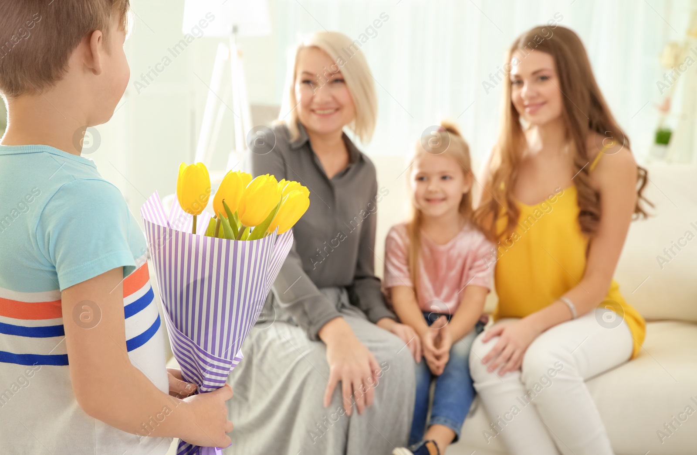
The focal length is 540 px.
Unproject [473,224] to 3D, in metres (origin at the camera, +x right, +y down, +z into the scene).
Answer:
(0.37, -0.01, 1.58)

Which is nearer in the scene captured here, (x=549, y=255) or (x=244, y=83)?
(x=549, y=255)

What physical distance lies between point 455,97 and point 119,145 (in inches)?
84.0

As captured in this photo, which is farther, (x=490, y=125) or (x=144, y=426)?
(x=490, y=125)

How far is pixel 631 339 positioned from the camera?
141cm

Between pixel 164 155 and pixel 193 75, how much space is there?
56 centimetres

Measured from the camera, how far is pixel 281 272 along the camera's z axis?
4.30ft

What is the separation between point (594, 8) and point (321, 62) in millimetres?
2714

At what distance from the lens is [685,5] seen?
332 cm

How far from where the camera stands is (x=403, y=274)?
1.55 m

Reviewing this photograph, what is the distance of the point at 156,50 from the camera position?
3217 mm

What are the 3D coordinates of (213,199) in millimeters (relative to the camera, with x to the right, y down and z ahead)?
(-161, -33, 648)

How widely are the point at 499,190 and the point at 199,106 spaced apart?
2496 millimetres

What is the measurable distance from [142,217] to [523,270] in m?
1.17

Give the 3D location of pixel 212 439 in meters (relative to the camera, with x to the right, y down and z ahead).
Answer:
(-0.17, 0.26, 0.68)

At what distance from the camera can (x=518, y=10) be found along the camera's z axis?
3467 millimetres

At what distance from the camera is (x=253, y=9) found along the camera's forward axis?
2648 millimetres

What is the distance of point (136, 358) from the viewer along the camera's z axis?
2.11 feet

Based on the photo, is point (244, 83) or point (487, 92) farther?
point (487, 92)

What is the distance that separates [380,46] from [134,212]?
1.88 meters

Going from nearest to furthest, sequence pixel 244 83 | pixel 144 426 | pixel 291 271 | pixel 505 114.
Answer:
pixel 144 426
pixel 291 271
pixel 505 114
pixel 244 83

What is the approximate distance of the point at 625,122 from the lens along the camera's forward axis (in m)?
3.52

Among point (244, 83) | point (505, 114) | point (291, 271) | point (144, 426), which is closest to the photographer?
point (144, 426)
